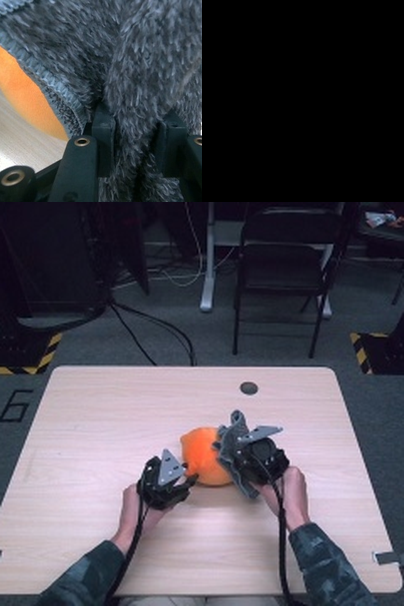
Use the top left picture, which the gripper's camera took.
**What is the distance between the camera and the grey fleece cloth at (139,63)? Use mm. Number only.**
75

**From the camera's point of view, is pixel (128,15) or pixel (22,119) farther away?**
pixel (22,119)

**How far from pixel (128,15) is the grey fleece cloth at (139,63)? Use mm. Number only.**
21

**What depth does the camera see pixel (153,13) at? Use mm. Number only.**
70

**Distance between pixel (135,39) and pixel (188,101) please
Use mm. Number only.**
44

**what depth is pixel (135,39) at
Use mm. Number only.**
73

